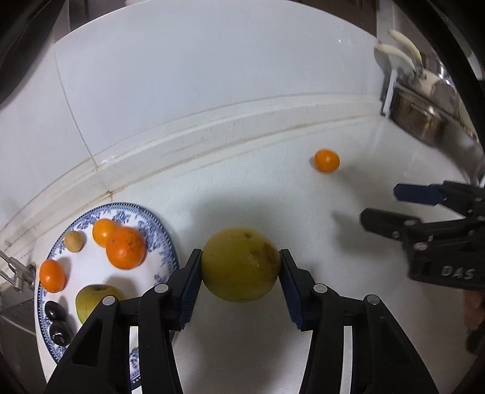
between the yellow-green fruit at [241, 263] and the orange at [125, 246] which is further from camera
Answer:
The orange is farther.
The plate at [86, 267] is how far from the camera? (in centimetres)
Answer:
Estimated at 14.6 cm.
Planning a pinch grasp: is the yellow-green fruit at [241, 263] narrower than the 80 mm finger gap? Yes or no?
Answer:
yes
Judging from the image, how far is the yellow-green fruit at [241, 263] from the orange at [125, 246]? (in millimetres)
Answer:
The distance is about 109 mm.
